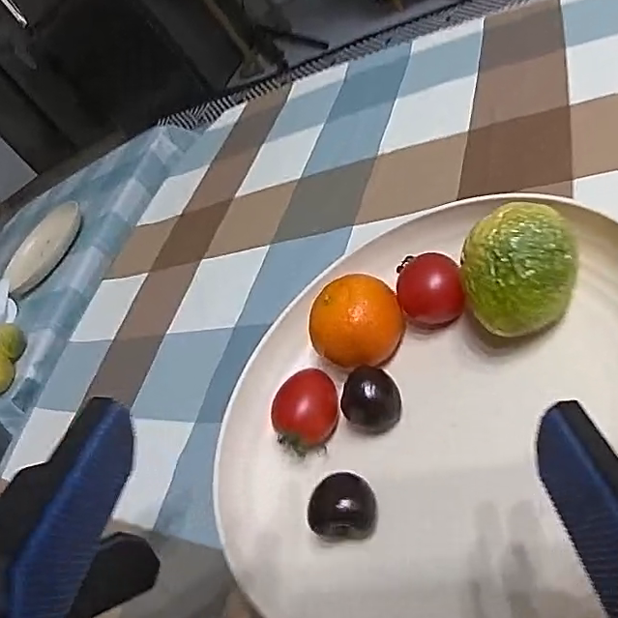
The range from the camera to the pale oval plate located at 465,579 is 176 mm.
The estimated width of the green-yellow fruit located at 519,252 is 44 mm.
